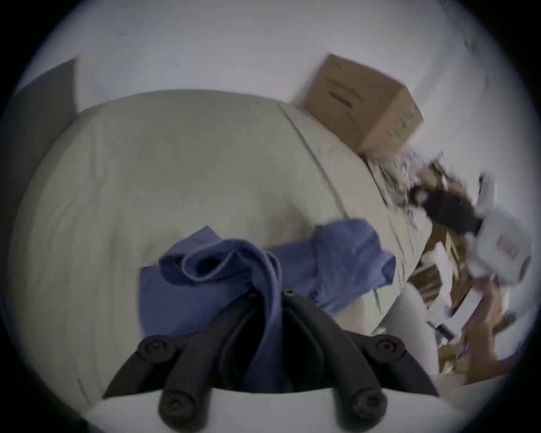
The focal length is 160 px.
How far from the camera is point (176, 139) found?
33.4 centimetres

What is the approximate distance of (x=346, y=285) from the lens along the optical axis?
21.6 centimetres

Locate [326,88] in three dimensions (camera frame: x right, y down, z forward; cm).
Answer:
(36.6, -84.5, 78.4)

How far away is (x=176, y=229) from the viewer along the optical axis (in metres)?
0.215

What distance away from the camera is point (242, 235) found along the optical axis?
24.9 centimetres

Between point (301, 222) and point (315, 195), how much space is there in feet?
0.335

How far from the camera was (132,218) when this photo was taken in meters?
0.194

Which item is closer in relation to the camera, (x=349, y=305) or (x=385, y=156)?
(x=349, y=305)

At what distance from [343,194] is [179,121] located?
542 millimetres

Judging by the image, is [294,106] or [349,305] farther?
[294,106]

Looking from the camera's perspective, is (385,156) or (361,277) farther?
(385,156)

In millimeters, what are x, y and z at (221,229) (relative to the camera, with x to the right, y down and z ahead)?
(-77, 19, 242)

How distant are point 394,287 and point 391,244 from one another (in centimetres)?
13.9

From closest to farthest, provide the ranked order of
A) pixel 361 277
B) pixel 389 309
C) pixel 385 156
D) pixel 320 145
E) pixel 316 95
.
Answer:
pixel 361 277 → pixel 389 309 → pixel 320 145 → pixel 385 156 → pixel 316 95

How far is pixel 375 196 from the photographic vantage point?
0.512 meters

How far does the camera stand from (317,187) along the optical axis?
0.394m

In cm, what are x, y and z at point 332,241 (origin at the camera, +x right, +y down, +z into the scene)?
(10.4, 4.0, 25.5)

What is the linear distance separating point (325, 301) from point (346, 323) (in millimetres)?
71

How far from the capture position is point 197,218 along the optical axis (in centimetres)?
23.8

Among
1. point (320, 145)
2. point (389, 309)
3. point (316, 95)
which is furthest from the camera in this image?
point (316, 95)

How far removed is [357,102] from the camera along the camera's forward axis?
0.642 m

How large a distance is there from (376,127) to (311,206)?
0.669 metres

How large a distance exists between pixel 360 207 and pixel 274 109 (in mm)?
645
